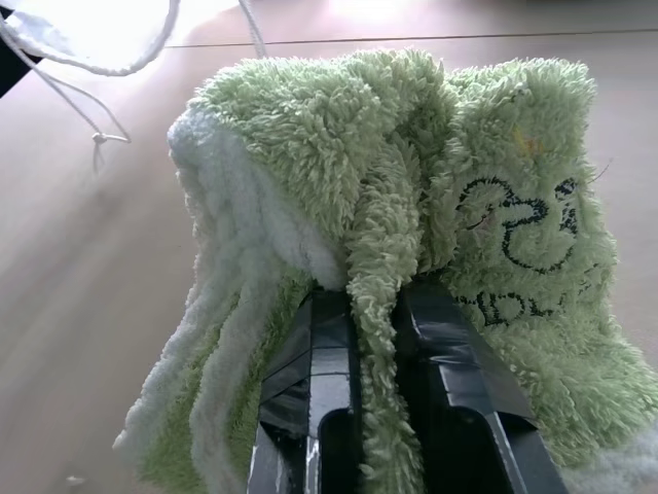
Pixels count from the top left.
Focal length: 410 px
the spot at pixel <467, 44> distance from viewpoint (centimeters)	27.0
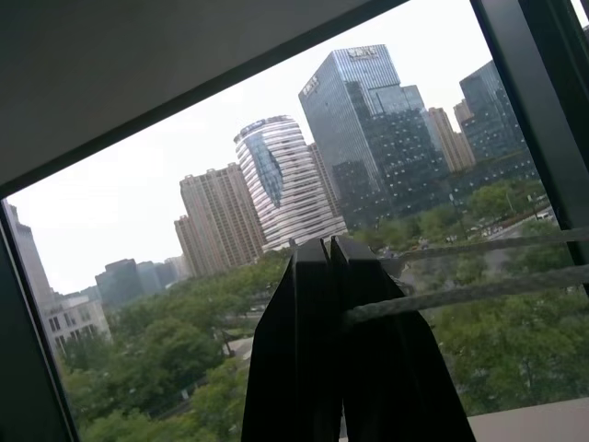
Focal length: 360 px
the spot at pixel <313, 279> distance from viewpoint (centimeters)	7.4
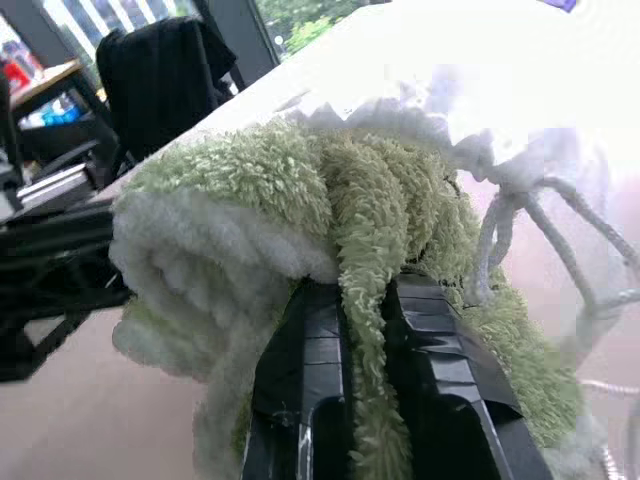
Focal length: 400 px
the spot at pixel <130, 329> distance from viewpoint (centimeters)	10.5
